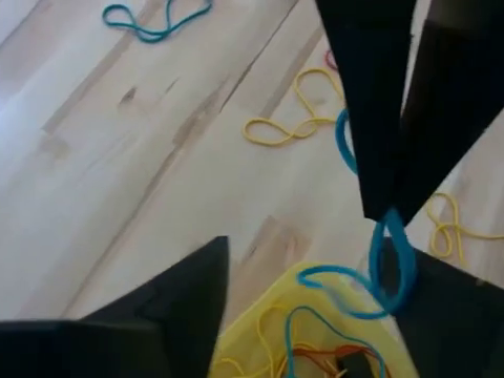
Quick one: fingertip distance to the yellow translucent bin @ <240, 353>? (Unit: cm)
18.4
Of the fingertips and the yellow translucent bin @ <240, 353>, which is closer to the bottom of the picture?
the yellow translucent bin @ <240, 353>
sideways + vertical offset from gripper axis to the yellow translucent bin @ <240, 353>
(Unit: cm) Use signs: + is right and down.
(-3.6, 14.7)
